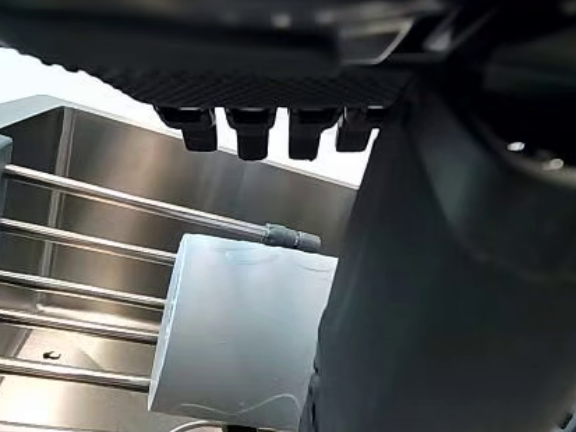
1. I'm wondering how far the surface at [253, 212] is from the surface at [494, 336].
34.8 cm.
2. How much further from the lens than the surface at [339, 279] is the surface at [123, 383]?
9.6 cm.
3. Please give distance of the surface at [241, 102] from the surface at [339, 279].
3.6 cm.
